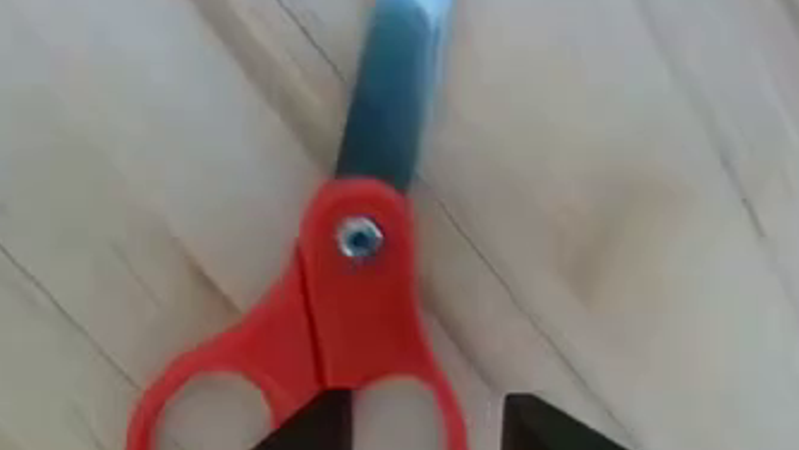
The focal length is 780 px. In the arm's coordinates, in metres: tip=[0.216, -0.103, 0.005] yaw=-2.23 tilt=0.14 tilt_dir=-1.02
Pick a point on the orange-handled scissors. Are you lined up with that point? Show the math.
Orange-handled scissors: at (326, 336)
Where the gripper would land: (420, 387)
Offset right in the picture ≈ -0.015 m
Offset up in the picture ≈ 0.009 m
Picture right, in the arm's axes = (cos(yaw), sin(yaw)) = (cos(-2.23), sin(-2.23)) = (-0.612, -0.790)
Picture up, in the arm's axes = (-sin(yaw), cos(yaw)) = (0.790, -0.612)
Move = offset right * picture right + offset up * picture up = -0.015 * (-0.612, -0.790) + 0.009 * (0.790, -0.612) = (0.016, 0.006) m
Target = tip + move = (0.216, -0.103) + (0.016, 0.006) = (0.232, -0.097) m
Length of the move = sqrt(0.016^2 + 0.006^2) = 0.017 m
Lined up (within 0.02 m)? 0.017 < 0.02, so yes
